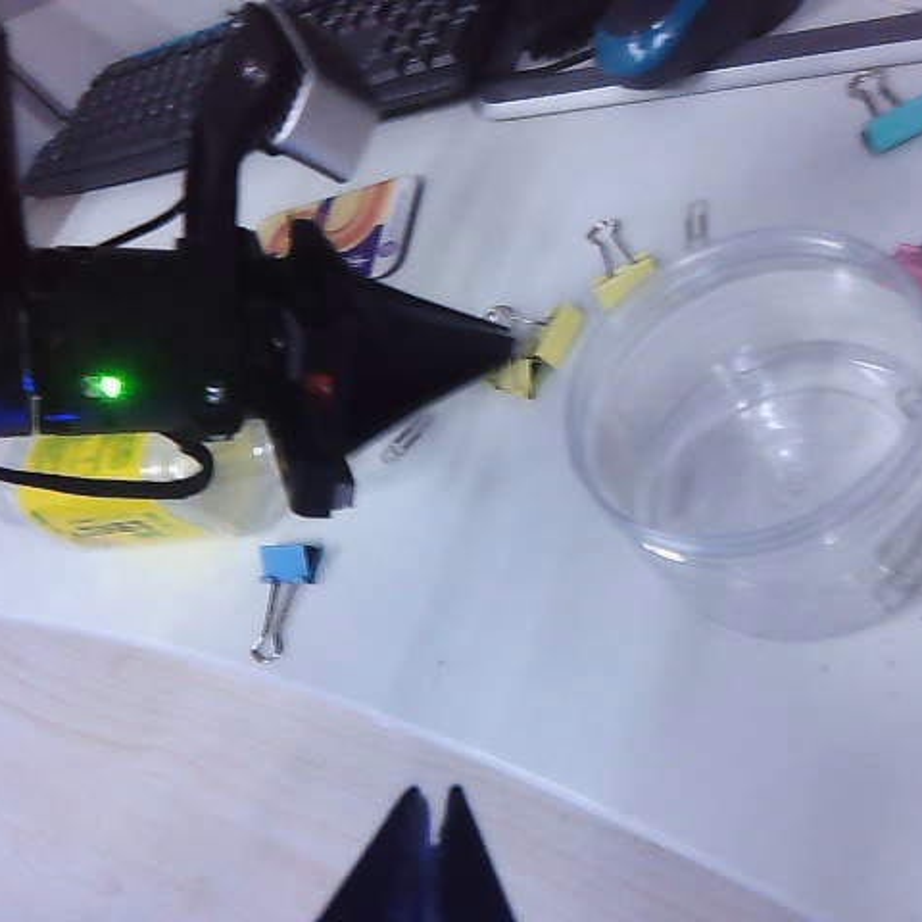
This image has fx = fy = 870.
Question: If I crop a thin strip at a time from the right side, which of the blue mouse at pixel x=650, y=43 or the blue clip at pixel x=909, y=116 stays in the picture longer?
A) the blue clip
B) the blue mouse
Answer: B

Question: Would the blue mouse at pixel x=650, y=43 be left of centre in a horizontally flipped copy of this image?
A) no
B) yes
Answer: B

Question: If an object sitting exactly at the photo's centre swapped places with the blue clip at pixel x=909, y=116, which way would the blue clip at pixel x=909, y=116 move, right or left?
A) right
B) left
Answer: B

